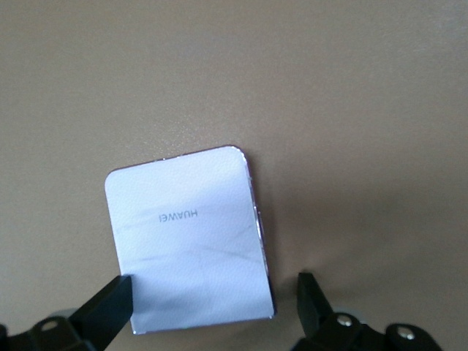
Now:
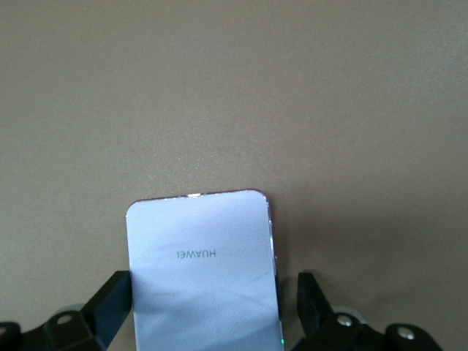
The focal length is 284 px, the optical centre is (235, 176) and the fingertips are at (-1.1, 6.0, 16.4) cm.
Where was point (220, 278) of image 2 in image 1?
[204, 237]
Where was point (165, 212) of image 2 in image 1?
[143, 177]
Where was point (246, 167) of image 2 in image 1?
[223, 127]
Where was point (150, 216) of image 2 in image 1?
[128, 183]
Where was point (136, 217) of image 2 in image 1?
[114, 186]
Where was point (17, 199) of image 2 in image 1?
out of view
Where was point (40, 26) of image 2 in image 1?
out of view
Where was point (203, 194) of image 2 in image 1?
[180, 155]
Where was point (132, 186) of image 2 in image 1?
[110, 157]
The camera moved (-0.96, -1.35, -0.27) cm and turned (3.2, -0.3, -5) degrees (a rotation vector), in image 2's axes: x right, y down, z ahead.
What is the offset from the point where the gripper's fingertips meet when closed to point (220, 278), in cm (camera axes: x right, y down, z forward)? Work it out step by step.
In image 1: (204, 237)
Lens distortion: small
Corrected for the turn = (204, 237) rotated by (-3.2, 0.3, 5) degrees = (199, 251)
Disparity in y = 251 - 278 = -27 px
Pixels from centre = 251 - 176 = 75 px
Depth = (focal length * move down - pixels from centre * move ahead) / disparity = (284 * (-1.35) - 75 * (-0.27)) / (-27) = (-383.4 - (-20.25)) / (-27) = -363.15 / (-27) = 13.4 cm
Right of the camera = (x - centre x) * depth / focal length = (220 - 235) * 13.4 / 284 = -0.7 cm
Down from the camera = (y - centre y) * depth / focal length = (278 - 176) * 13.4 / 284 = 4.8 cm
Offset = (right, down, depth) - fingertips = (-0.7, 4.8, 13.4) - (-1.1, 6.0, 16.4) = (0.4, -1.2, -3.0) cm
Would the fingertips close on that exact spot? maybe
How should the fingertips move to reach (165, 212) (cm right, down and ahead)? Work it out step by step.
In image 1: (143, 177)
Lens distortion: small
Corrected for the turn = (143, 177) rotated by (-3.2, 0.3, 5) degrees = (144, 185)
Disparity in y = 185 - 212 = -27 px
Pixels from centre = 185 - 176 = 9 px
Depth = (focal length * move down - pixels from centre * move ahead) / disparity = (284 * (-1.35) - 9 * (-0.27)) / (-27) = (-383.4 - (-2.43)) / (-27) = -380.97 / (-27) = 14.1 cm
Right of the camera = (x - centre x) * depth / focal length = (165 - 235) * 14.1 / 284 = -3.5 cm
Down from the camera = (y - centre y) * depth / focal length = (212 - 176) * 14.1 / 284 = 1.8 cm
Offset = (right, down, depth) - fingertips = (-3.5, 1.8, 14.1) - (-1.1, 6.0, 16.4) = (-2.4, -4.2, -2.3) cm
Would the fingertips close on that exact spot? no
